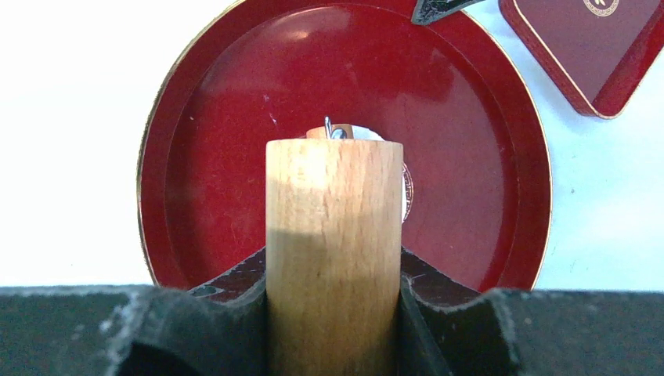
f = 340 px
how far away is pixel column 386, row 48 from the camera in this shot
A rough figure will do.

The range from the camera to pixel column 386, row 48 is 10 in.

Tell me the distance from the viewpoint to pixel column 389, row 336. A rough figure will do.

Pixel column 389, row 336 sits 3 in from the camera.

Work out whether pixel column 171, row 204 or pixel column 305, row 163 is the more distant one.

Comparing pixel column 171, row 204 with pixel column 305, row 163, the object at greater depth is pixel column 171, row 204.

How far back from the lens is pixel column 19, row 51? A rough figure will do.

The camera sees pixel column 19, row 51 at a depth of 8 in.

